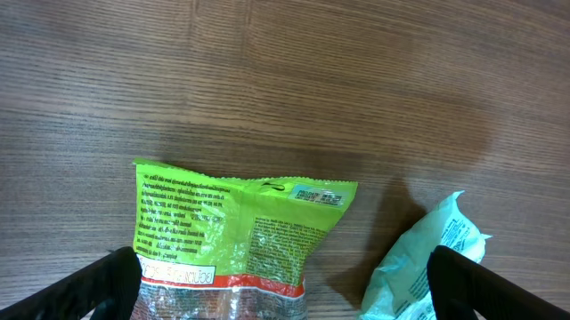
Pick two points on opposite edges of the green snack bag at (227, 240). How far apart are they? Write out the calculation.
Physical size: about 11.9 cm
Edge pixels: (135, 239), (319, 242)
Size in pixels = sqrt((319 - 135)^2 + (242 - 239)^2) = 184 px
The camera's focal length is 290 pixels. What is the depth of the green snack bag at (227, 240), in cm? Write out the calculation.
Distance from the camera = focal length * physical size / size in pixels = 290 * 11.9 / 184 = 18.8 cm
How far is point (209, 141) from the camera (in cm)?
20.3
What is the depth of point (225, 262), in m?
0.18
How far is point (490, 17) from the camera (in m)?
0.26
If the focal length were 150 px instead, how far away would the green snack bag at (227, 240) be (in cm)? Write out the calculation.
Distance from the camera = focal length * physical size / size in pixels = 150 * 11.9 / 184 = 9.7 cm
